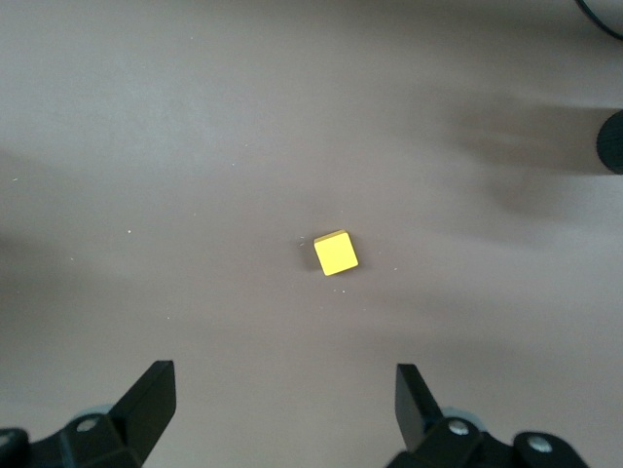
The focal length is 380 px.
Aligning the TCP with the block @ (335, 253) requires a shift to the right.
Measured along the approach axis, the fingertips are short of the block @ (335, 253) by 364 mm.
